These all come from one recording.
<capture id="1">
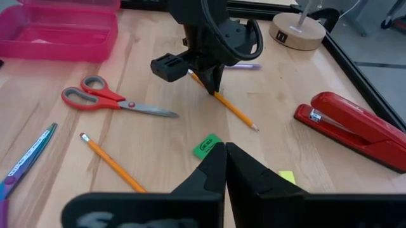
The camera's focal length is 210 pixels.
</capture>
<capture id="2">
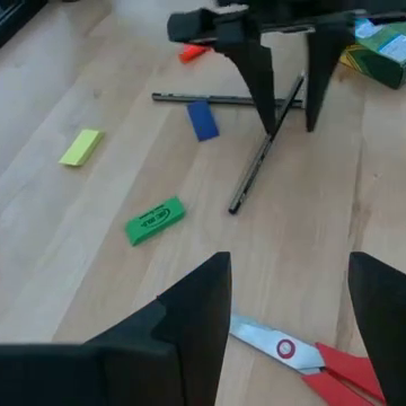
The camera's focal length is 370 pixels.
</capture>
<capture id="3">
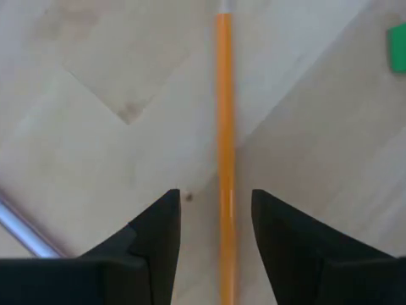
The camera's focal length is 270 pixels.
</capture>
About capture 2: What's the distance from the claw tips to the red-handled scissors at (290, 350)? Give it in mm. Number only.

126

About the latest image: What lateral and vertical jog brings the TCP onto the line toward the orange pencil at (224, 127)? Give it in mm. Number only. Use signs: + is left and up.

-4, 25

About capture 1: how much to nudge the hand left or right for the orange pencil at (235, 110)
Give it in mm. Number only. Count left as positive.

-43

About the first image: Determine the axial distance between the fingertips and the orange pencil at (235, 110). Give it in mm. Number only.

240

